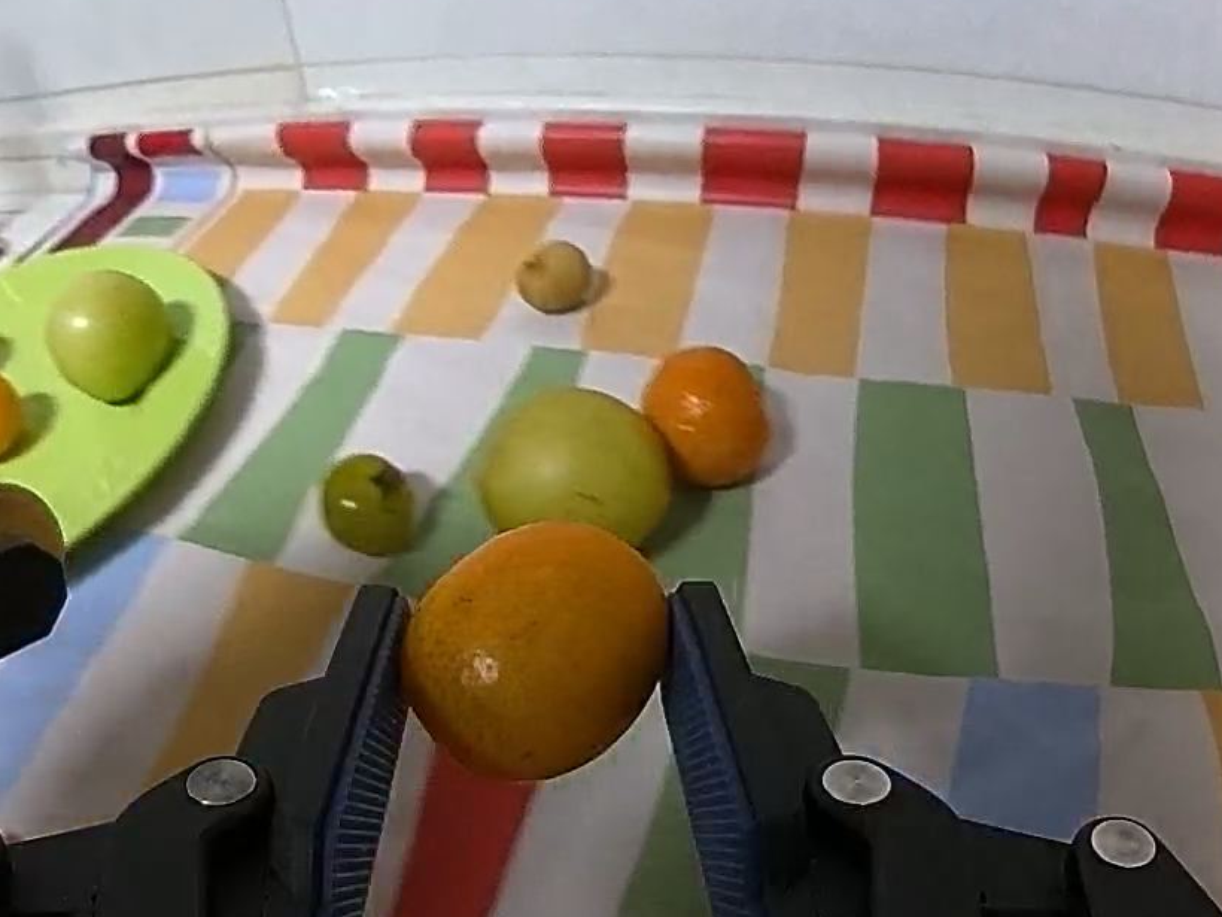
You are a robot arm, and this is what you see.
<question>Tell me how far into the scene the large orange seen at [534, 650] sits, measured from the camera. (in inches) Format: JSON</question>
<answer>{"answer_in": 4}</answer>
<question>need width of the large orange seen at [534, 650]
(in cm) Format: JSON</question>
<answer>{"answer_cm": 3}</answer>
